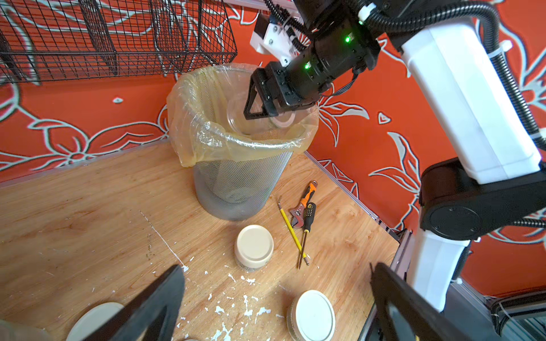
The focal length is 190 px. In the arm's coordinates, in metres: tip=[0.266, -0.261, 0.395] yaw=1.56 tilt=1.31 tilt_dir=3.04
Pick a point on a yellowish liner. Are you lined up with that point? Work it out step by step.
Yellowish liner: pixel (206, 136)
Going straight down, the gripper lands: below the image
Error right in the image ≈ -0.082 m
Error up in the image ≈ 0.211 m
Image right, in the arm's axes = (cos(yaw), sin(yaw)) = (cos(1.56), sin(1.56)) = (0.011, 1.000)
Image up, in the arm's axes = (-sin(yaw), cos(yaw)) = (-1.000, 0.011)
Move = error right × image right + error up × image up = -0.082 × (0.011, 1.000) + 0.211 × (-1.000, 0.011) = (-0.212, -0.080) m
Goal = tip + move = (0.266, -0.261) + (-0.212, -0.080) = (0.054, -0.341) m
Distance to move = √((-0.212)² + (-0.080)²) = 0.227 m
Lined up (within 0.02 m)? 0.227 ≥ 0.02, so no
